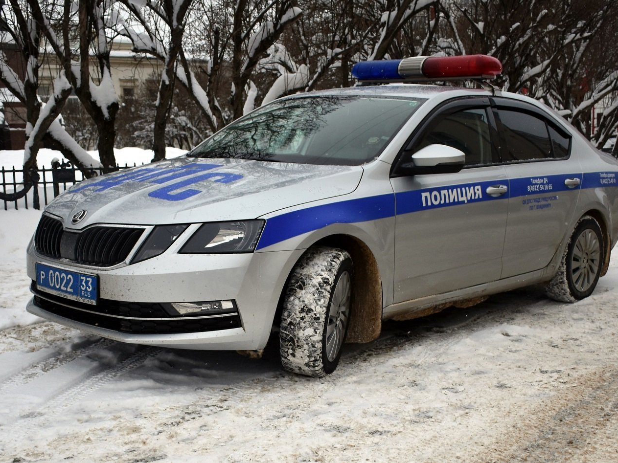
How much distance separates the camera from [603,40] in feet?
74.0

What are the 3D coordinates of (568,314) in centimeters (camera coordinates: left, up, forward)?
(-194, -62, 570)

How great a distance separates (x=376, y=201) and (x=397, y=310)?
721 mm

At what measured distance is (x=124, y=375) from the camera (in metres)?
4.08

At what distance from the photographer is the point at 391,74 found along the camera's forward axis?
5862 mm

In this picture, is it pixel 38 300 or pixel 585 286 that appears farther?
pixel 585 286

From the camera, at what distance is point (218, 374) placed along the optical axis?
4173 mm

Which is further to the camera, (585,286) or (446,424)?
(585,286)

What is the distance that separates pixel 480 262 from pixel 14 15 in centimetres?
882

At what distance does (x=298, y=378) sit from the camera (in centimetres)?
411

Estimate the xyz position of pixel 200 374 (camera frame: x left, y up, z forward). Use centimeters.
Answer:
(59, -78, 416)

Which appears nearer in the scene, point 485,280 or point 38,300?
point 38,300

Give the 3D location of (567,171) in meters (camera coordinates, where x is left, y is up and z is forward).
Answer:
(-1.96, 0.45, 5.78)

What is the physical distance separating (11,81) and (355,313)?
9.73 m

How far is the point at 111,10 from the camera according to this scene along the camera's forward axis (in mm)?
11421

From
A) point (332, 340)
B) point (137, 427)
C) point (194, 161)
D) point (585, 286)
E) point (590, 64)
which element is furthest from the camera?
point (590, 64)

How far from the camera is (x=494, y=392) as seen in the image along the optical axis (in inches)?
154

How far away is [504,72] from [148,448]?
17327 millimetres

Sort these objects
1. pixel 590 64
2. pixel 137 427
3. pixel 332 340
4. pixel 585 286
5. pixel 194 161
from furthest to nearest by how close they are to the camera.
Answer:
pixel 590 64, pixel 585 286, pixel 194 161, pixel 332 340, pixel 137 427

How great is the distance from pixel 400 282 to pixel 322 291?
710 millimetres

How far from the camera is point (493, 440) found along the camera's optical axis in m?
3.30

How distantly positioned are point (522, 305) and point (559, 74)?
21876 mm

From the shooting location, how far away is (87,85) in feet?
35.1
